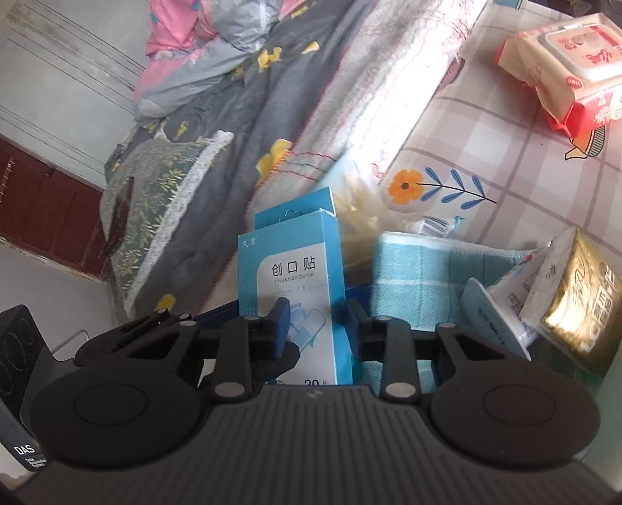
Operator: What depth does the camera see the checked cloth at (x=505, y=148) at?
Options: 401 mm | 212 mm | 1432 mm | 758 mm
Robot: 212 mm
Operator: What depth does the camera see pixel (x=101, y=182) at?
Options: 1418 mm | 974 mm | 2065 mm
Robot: 2065 mm
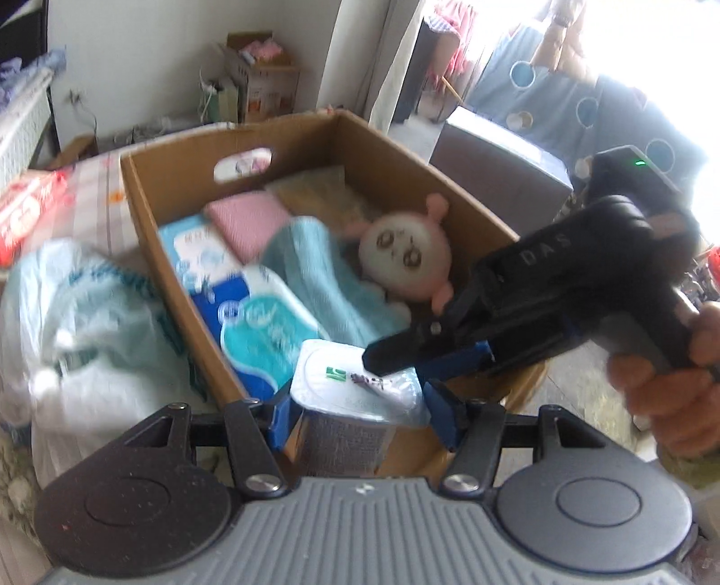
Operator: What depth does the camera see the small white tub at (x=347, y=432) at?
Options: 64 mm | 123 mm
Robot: 123 mm
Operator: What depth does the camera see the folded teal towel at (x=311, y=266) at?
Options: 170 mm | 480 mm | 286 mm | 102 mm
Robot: 286 mm
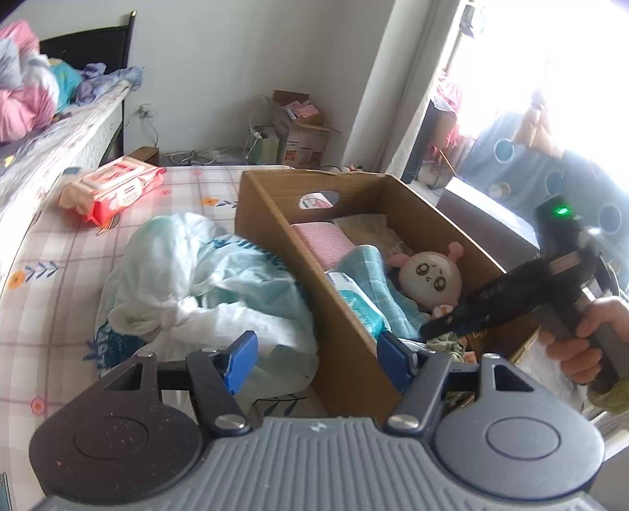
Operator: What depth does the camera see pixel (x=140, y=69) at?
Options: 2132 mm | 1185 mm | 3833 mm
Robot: 1185 mm
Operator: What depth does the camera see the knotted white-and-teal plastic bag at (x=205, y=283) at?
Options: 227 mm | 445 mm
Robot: 227 mm
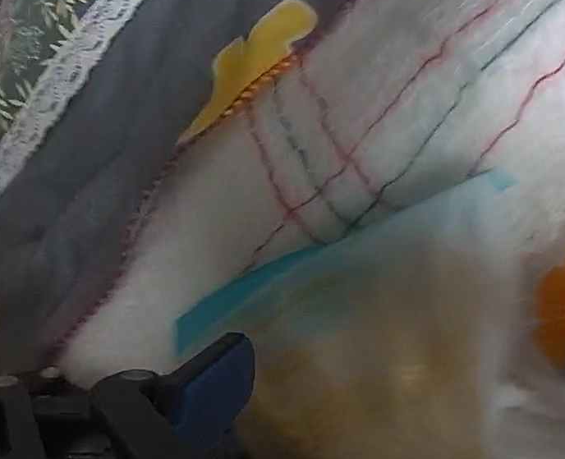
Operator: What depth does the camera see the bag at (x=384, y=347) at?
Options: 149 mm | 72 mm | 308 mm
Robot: 149 mm
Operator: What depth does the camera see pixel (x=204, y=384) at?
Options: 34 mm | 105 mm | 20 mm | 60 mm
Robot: 105 mm
